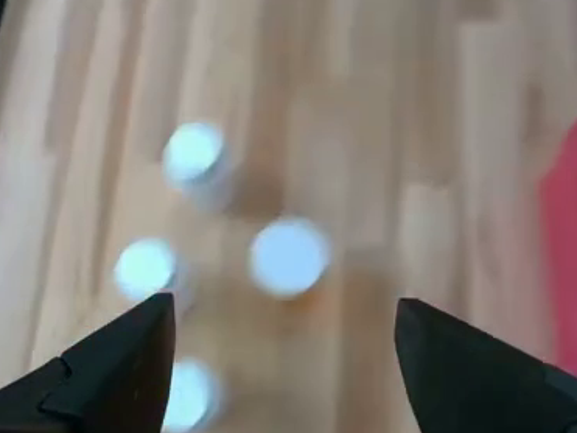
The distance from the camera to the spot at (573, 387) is 7.1 centimeters.
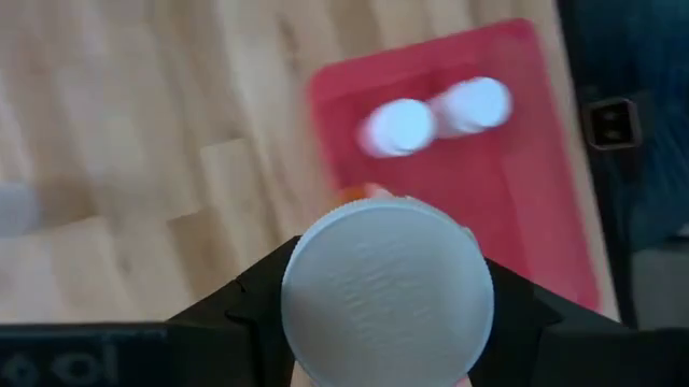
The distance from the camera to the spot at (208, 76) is 28.4 centimeters.
